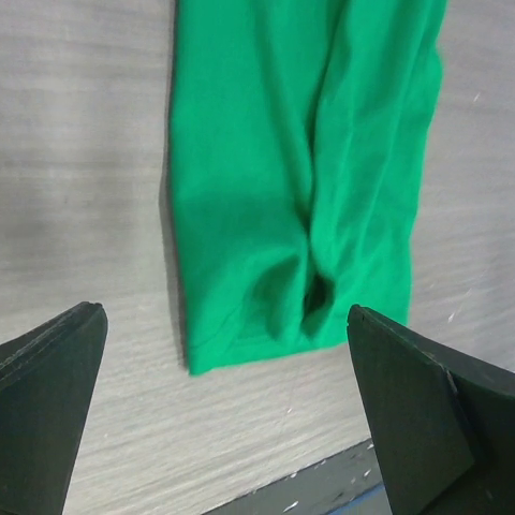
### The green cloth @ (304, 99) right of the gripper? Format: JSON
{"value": true}

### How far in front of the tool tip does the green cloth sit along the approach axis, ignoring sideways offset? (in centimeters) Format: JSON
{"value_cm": 13.7}

